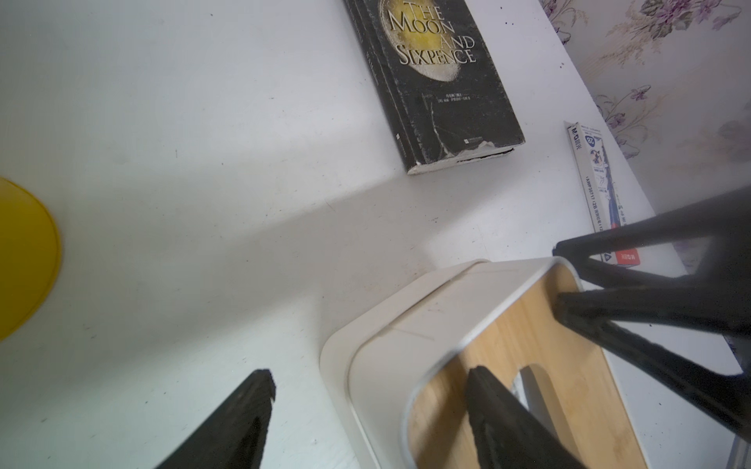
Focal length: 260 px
left or right to line up w/ the dark book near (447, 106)?
right
Determine the axial distance between the fingertips and the dark book. Measure in centimeters. Round it. Digits only.
22
